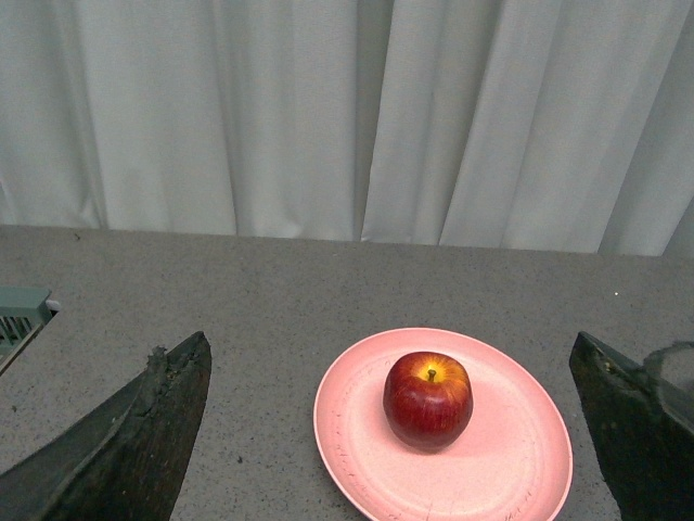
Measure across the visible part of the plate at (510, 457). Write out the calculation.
True span ~ 22.6 cm
Edge pixels: (313, 424), (564, 424)
Span in the image = 564 - 313 = 251 px
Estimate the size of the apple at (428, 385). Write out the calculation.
True span ~ 7.9 cm
Edge pixels: (428, 352), (428, 447)
Span in the image = 447 - 352 = 95 px
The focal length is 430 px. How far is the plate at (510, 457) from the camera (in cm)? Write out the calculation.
Depth = focal length * true span / span in the image = 430 * 22.6 / 251 = 38.7 cm
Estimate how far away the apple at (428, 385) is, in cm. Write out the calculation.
Depth = focal length * true span / span in the image = 430 * 7.9 / 95 = 35.8 cm
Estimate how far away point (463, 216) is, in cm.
67.0
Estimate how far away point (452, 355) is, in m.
0.471
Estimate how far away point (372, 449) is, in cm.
38.2
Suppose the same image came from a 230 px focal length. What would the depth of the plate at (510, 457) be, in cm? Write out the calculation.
Depth = focal length * true span / span in the image = 230 * 22.6 / 251 = 20.7 cm
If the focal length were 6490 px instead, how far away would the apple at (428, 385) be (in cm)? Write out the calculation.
Depth = focal length * true span / span in the image = 6490 * 7.9 / 95 = 539.7 cm
